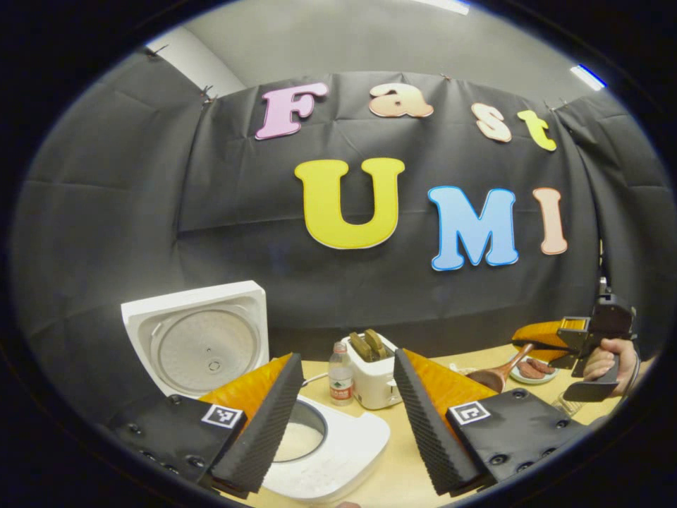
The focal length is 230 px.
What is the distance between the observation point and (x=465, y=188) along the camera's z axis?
26.63 inches

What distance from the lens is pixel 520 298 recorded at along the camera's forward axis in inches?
26.32

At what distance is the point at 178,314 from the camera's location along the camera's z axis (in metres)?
0.247

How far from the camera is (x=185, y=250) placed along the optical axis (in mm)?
748

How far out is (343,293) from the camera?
73.9 centimetres

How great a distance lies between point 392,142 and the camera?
2.276 feet

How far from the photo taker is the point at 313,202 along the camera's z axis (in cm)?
71.7

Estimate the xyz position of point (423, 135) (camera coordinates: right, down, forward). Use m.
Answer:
(0.306, -0.498, 0.676)

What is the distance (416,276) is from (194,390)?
28.24 inches

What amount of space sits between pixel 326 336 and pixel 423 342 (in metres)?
0.361

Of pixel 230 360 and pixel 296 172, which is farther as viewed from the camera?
pixel 296 172

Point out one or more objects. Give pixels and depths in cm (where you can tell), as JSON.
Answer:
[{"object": "small water bottle", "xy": [339, 374]}, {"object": "white toaster", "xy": [374, 374], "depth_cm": 45.7}, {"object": "pot", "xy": [298, 441]}, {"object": "dark wooden spoon", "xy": [498, 375]}, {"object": "white rice cooker", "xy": [346, 451]}]

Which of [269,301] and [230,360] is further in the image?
[269,301]

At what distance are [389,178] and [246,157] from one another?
1.765 ft

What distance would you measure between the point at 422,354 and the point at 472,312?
25.9cm

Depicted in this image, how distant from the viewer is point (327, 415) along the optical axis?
12.49 inches

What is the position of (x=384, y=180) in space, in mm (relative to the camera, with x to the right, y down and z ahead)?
(151, -279, 699)
